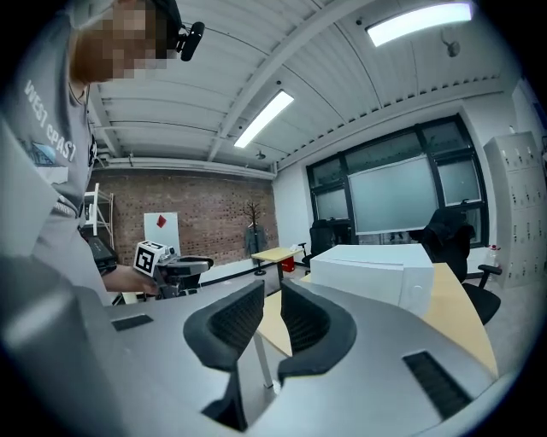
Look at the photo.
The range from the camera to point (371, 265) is 36 cm.
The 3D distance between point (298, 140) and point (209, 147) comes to 195 cm.
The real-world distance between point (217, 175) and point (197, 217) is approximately 114 cm.
